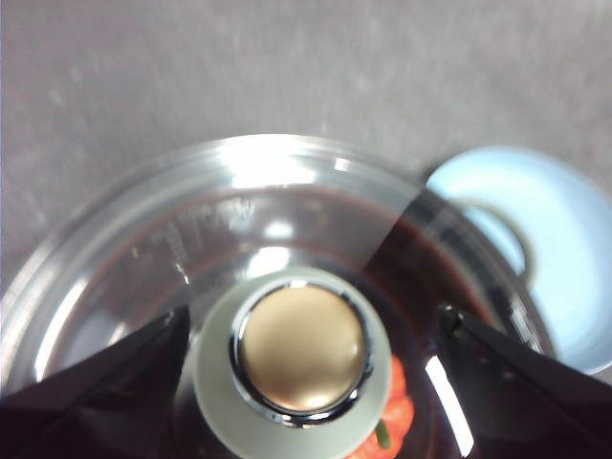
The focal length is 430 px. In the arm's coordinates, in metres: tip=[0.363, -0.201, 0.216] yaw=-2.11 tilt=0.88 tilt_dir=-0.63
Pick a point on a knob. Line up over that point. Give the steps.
Knob: pixel (302, 349)
Spot straight below the gripper: (311, 324)
Offset right in the picture ≈ -0.003 m
Offset up in the picture ≈ -0.007 m
Picture right, in the arm's axes = (cos(yaw), sin(yaw)) = (cos(-2.11), sin(-2.11)) = (-0.513, -0.858)
Picture up, in the arm's axes = (-sin(yaw), cos(yaw)) = (0.858, -0.513)
Move = offset right × picture right + offset up × picture up = -0.003 × (-0.513, -0.858) + (-0.007) × (0.858, -0.513) = (-0.004, 0.006) m
Target = tip + move = (0.363, -0.201) + (-0.004, 0.006) = (0.359, -0.195) m
Distance to move = √((-0.004)² + 0.006²) = 0.007 m
Lined up already (within 0.02 m)? 0.007 < 0.02, so yes
